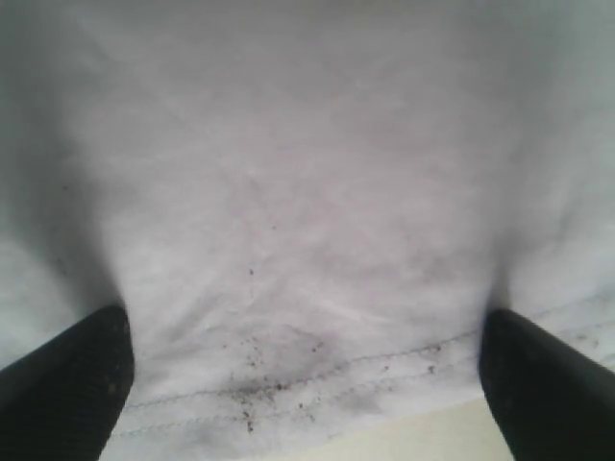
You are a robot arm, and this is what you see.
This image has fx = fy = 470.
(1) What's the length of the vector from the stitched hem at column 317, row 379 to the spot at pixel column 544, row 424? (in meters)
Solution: 0.052 m.
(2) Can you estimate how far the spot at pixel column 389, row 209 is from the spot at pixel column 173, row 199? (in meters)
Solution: 0.050 m.
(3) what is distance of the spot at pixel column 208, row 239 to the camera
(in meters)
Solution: 0.111 m.
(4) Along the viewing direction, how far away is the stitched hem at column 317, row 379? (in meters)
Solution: 0.121 m.
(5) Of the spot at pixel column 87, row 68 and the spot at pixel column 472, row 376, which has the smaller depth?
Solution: The spot at pixel column 87, row 68.
